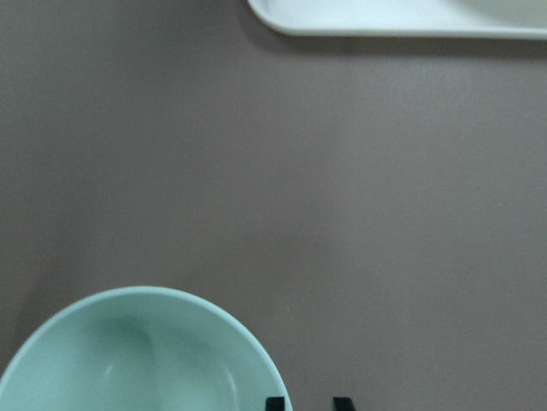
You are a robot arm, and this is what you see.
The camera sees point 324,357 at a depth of 199 mm.
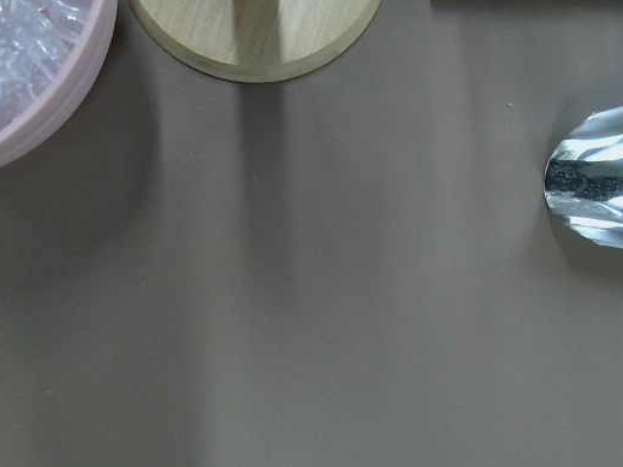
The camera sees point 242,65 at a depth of 302 mm.
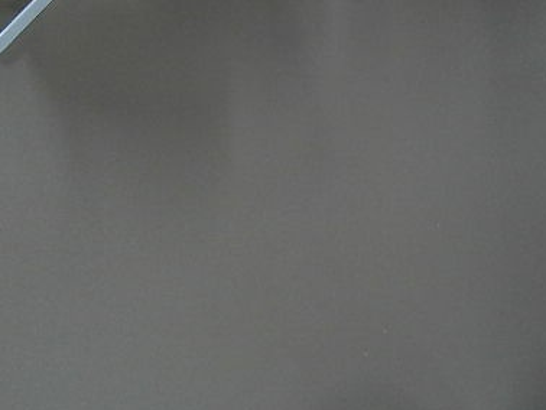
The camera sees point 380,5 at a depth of 376 mm.
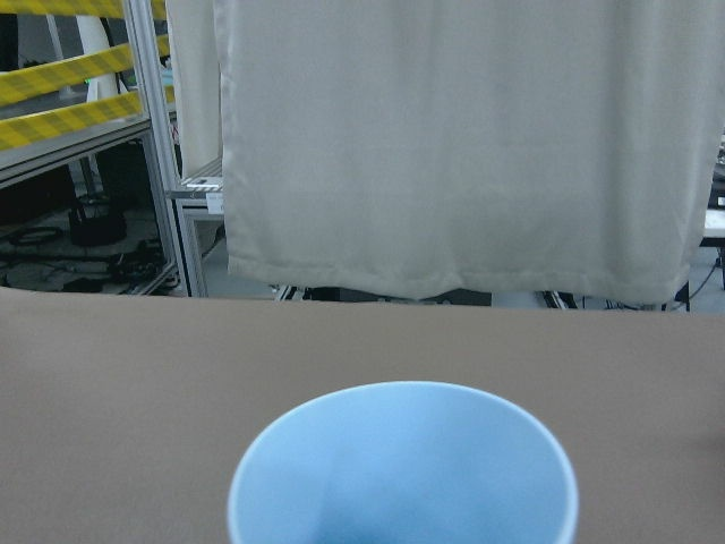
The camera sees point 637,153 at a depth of 1039 mm.
